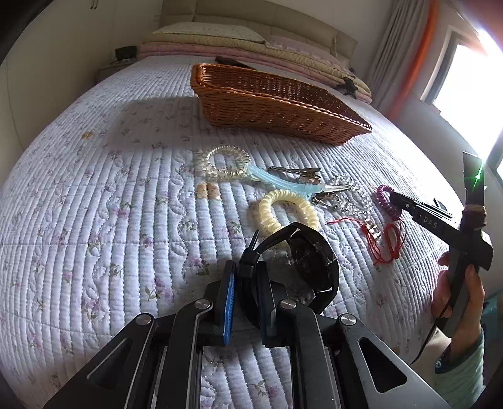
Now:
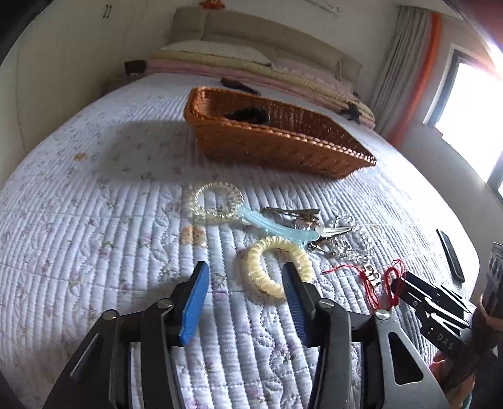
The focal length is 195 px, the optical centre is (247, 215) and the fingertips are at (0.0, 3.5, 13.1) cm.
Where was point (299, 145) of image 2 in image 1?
[299, 112]
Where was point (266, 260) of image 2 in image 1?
[276, 211]
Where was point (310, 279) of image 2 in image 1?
[316, 227]
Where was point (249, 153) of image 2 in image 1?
[253, 120]
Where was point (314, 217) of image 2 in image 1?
[316, 175]
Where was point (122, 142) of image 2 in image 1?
[128, 118]
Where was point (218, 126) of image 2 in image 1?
[225, 94]
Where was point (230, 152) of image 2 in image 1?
[235, 119]
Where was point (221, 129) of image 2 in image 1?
[227, 97]
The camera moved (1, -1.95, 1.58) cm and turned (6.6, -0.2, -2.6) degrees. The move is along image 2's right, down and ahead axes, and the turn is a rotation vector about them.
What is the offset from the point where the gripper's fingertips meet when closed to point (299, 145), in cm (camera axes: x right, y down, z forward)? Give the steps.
Same point in image 1: (299, 112)
Lens distortion: too large to triangulate
Estimated depth ≈ 21.1 cm
Right of the camera ≈ 6.1 cm
Down from the camera ≈ -8.1 cm
From the fingertips = (right, down, depth) - fingertips = (6.1, -8.1, 21.1) - (0.0, 3.5, 13.1) = (6.1, -11.6, 8.0) cm
Between the fingers? no
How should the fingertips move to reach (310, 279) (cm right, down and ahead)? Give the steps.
Same point in image 1: (316, 227)
Lens distortion: too large to triangulate
Estimated depth ≈ 14.3 cm
Right of the camera ≈ 5.0 cm
Down from the camera ≈ 5.1 cm
From the fingertips = (right, down, depth) - fingertips = (5.0, 5.1, 14.3) - (0.0, 3.5, 13.1) = (5.0, 1.6, 1.2) cm
Between the fingers? no
